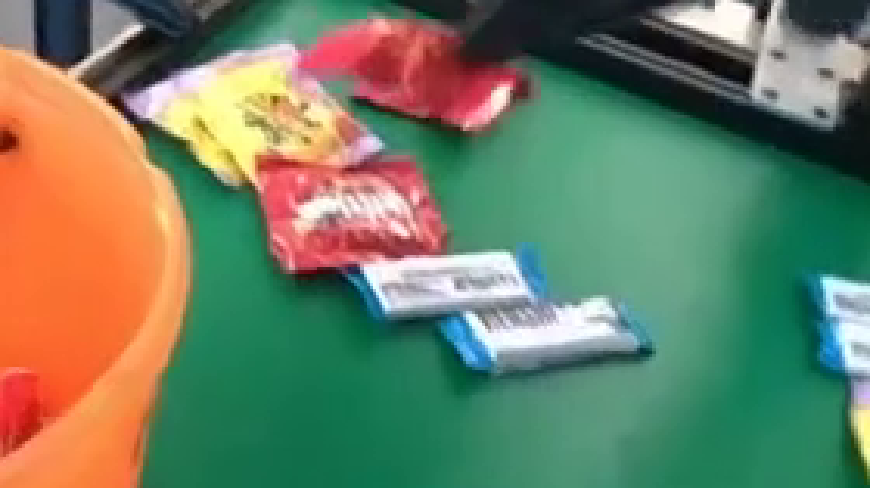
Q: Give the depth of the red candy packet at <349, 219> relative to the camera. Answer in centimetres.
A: 44cm
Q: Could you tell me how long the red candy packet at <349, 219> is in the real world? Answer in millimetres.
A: 79mm
